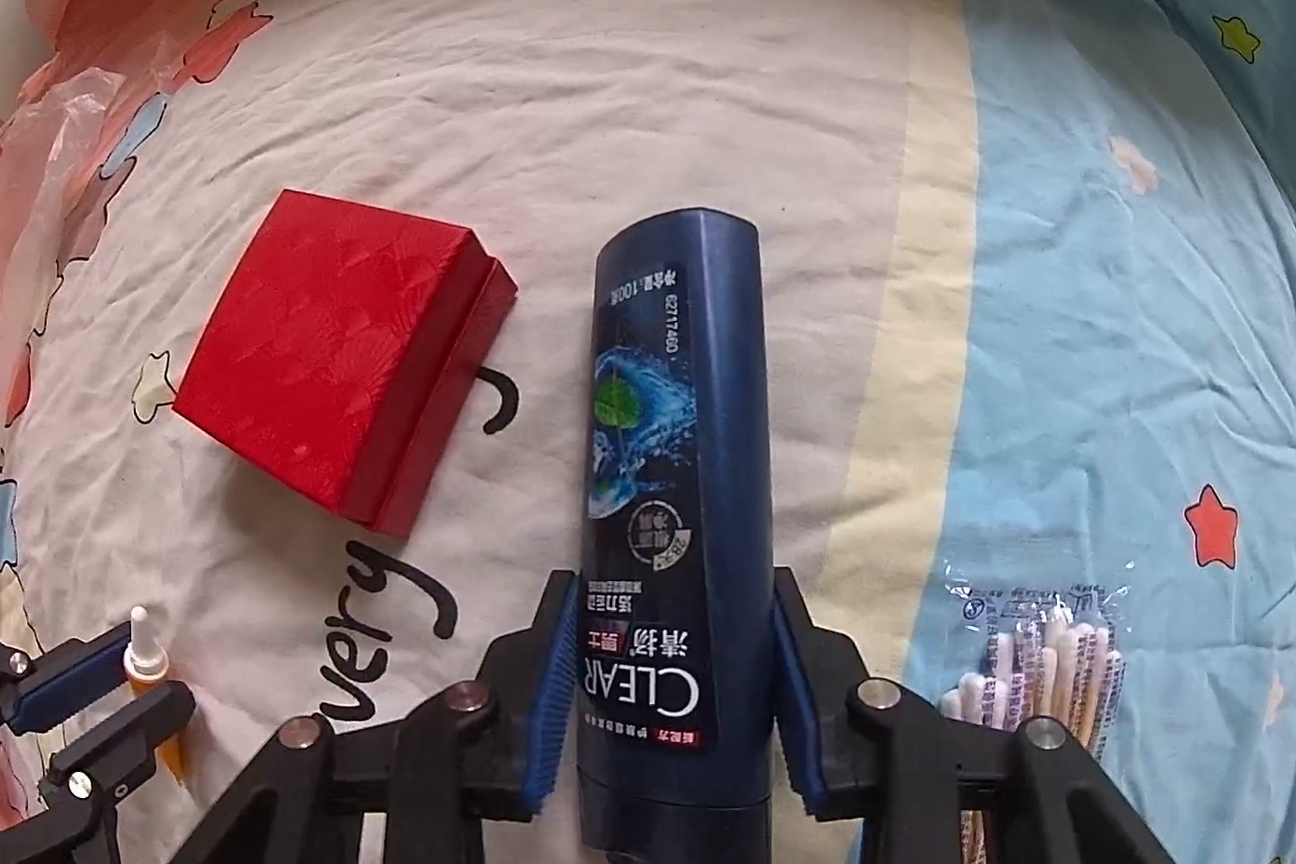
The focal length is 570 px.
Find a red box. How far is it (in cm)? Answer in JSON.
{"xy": [354, 324], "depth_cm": 10.7}
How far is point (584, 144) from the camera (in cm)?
15.4
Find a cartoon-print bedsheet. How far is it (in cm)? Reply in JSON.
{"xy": [1047, 135], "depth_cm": 15.4}
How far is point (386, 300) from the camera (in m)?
0.108
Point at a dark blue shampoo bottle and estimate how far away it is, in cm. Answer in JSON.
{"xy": [674, 584], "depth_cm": 9.6}
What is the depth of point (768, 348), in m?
0.139
